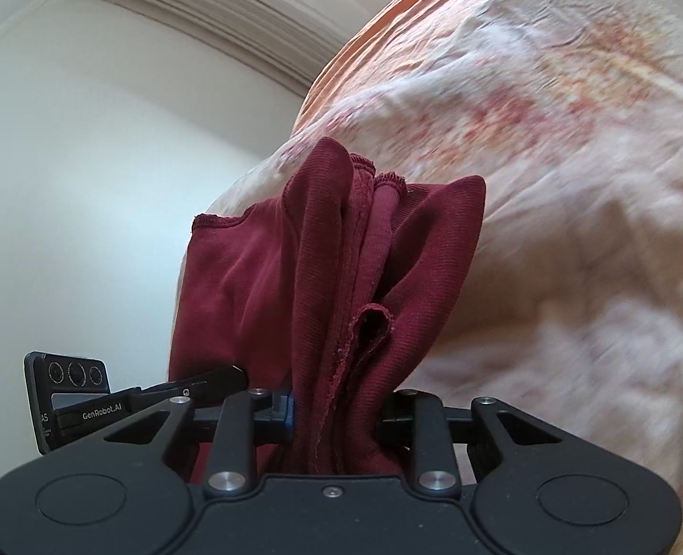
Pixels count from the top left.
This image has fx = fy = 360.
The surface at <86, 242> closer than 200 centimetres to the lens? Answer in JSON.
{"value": true}

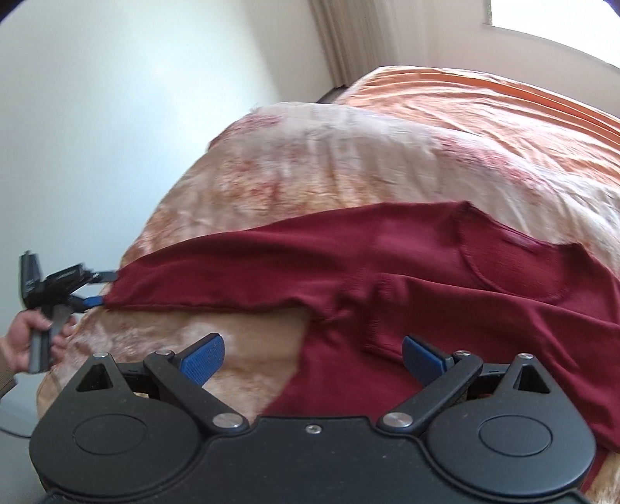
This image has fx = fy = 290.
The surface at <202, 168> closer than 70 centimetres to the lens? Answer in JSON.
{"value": true}

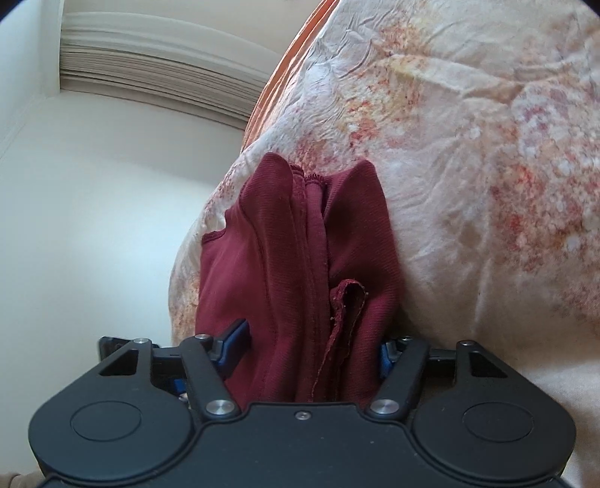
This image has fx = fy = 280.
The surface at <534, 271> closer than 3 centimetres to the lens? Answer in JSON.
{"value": false}

